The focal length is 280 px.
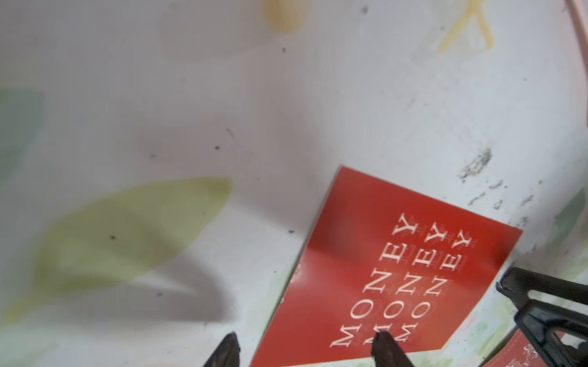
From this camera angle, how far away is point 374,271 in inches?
4.76

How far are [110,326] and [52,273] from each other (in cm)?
2.3

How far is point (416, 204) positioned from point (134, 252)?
10.2 centimetres

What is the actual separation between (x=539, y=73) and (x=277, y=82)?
0.11 m

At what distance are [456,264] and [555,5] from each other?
0.367 ft

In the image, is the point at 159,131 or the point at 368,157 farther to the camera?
the point at 368,157

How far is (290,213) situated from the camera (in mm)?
92

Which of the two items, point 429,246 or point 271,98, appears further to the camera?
point 429,246

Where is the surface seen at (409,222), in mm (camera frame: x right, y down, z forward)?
(50, 16, 116)

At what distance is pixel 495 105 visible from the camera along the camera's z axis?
10.6 centimetres

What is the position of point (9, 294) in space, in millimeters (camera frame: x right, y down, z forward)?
(-71, 26, 73)

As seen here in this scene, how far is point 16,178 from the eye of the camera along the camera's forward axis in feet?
0.21

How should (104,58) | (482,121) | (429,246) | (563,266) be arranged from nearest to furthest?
(104,58)
(482,121)
(429,246)
(563,266)

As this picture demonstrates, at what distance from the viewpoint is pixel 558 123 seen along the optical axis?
12.5 centimetres

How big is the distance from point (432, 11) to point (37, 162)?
4.23 inches

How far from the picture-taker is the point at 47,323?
0.08 meters

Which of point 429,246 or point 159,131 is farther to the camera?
point 429,246

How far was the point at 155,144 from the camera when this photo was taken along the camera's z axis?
0.07 meters

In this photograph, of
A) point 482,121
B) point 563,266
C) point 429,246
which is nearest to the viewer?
point 482,121

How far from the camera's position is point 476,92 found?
0.10 meters

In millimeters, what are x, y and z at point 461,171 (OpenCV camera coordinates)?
(72, -5, 115)

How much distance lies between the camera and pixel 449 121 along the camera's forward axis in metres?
0.10

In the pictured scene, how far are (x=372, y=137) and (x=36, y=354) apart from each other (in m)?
0.12
